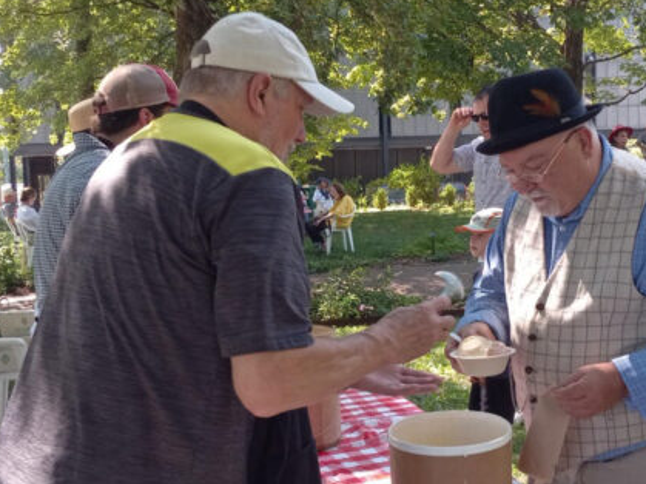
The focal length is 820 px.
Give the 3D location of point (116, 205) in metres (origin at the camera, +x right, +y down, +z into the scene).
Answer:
(-0.33, -0.06, 1.34)

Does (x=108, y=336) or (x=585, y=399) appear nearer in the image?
(x=108, y=336)

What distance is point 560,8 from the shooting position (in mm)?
13040

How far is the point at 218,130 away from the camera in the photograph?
4.47 feet

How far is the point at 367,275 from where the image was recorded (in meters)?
12.3

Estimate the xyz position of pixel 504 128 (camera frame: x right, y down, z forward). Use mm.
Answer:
(432, -268, 1922)

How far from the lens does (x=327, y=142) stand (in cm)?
1762

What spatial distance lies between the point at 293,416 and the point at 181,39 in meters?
9.18

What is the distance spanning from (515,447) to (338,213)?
1100 centimetres

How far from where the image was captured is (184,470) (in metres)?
1.29

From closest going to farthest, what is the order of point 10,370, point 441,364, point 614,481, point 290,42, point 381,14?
point 290,42
point 614,481
point 10,370
point 441,364
point 381,14

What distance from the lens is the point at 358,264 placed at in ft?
42.5

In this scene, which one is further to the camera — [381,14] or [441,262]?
[441,262]

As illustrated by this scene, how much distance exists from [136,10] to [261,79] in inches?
490

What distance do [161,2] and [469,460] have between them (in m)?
9.12

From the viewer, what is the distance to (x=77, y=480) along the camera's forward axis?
4.27 ft

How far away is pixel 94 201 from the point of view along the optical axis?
1381 millimetres

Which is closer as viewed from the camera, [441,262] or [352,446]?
[352,446]

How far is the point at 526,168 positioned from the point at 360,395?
70.4 inches

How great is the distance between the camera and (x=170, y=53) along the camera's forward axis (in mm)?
13260

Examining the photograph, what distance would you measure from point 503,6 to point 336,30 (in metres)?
2.61

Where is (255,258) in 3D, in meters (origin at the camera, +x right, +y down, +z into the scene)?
(-0.10, 0.02, 1.25)

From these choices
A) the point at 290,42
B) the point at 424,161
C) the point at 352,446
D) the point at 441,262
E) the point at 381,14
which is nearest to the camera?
the point at 290,42
